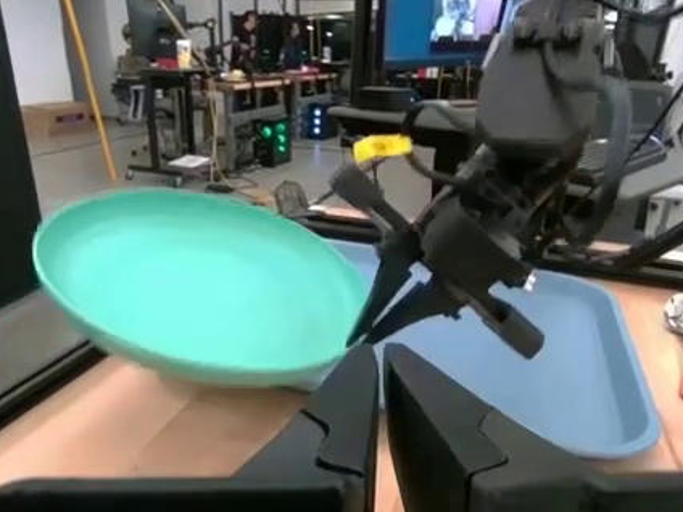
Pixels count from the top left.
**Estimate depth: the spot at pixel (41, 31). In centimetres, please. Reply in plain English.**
The camera is separated from the spot at pixel (41, 31) by 479.5 centimetres.

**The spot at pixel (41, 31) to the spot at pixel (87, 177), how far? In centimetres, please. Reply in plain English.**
Between the spot at pixel (41, 31) and the spot at pixel (87, 177), the distance is 181.8 centimetres.

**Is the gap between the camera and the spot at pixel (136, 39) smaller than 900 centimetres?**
yes

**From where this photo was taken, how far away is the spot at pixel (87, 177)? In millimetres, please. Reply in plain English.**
The estimated depth of the spot at pixel (87, 177) from the camera is 4090 millimetres.

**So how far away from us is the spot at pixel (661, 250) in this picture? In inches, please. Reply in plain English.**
The spot at pixel (661, 250) has a depth from the camera of 27.8 inches.

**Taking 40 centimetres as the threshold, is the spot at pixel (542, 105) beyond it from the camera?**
no

